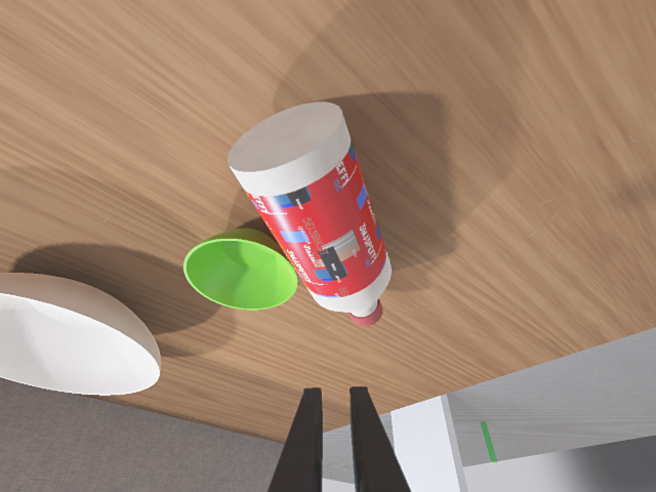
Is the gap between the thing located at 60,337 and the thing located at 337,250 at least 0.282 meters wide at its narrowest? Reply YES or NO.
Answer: NO
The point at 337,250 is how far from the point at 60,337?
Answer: 0.386 meters
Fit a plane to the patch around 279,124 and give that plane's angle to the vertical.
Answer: 0°
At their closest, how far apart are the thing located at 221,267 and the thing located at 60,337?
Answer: 0.078 meters
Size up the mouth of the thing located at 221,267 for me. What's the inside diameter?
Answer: 0.086 meters
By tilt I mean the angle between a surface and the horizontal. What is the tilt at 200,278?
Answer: 64°
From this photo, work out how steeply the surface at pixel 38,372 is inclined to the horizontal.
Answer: 64°
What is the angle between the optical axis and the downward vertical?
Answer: 46°
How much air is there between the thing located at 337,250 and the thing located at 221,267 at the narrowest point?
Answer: 0.004 meters
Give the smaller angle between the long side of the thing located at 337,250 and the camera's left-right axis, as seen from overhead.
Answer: 71°
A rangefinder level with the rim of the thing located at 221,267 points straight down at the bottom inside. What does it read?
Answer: 0.032 meters
